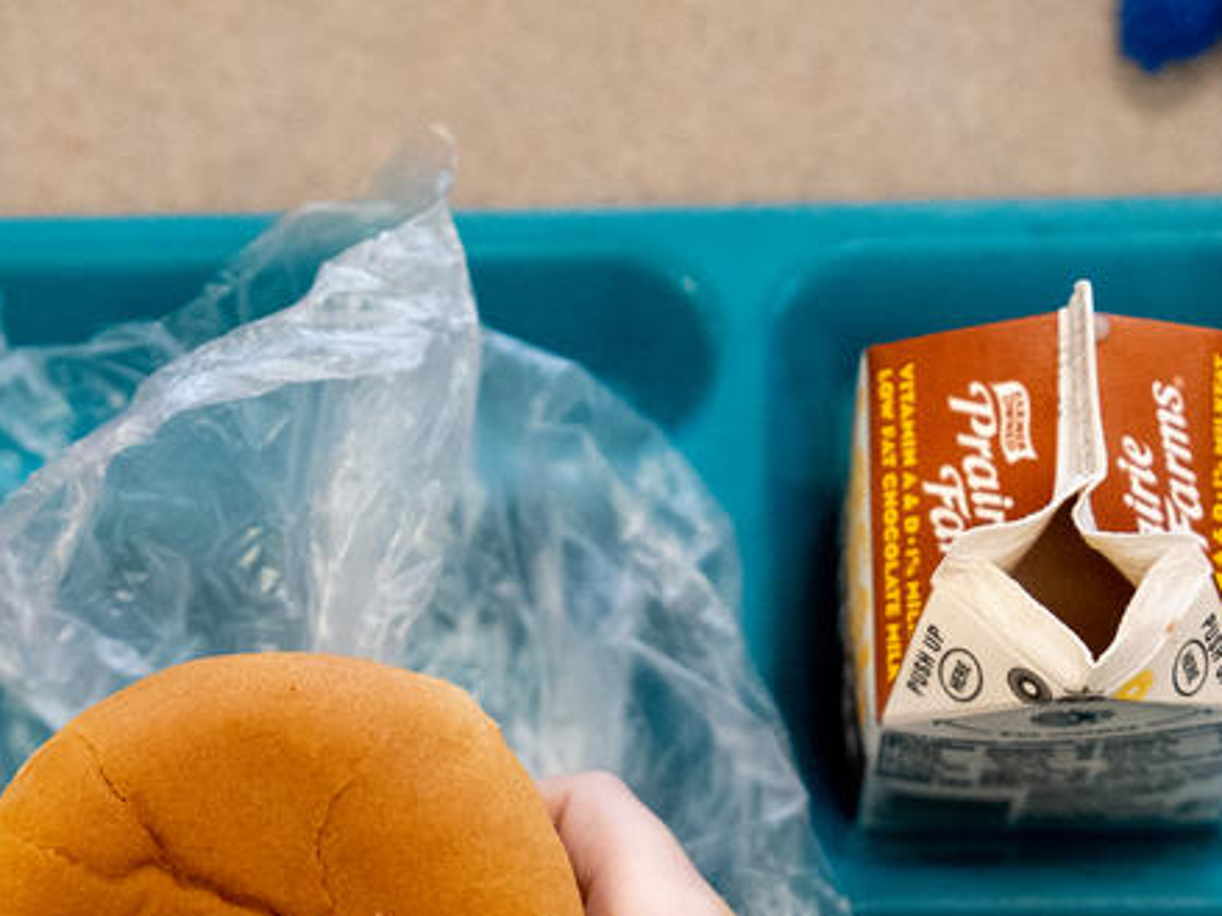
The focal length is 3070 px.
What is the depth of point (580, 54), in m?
0.549
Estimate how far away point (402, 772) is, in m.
0.403
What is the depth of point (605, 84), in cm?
54.8
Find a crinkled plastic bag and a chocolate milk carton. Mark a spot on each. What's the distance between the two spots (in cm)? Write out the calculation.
Crinkled plastic bag: at (354, 552), depth ≈ 48.9 cm
Chocolate milk carton: at (1050, 572), depth ≈ 44.8 cm
Offset across the image ≈ 10.1 cm
Depth offset = 48.9 - 44.8 = 4.1 cm
Straight-line distance = √(offset across the image² + depth offset²) = √(10.1² + 4.1²) = 10.9 cm
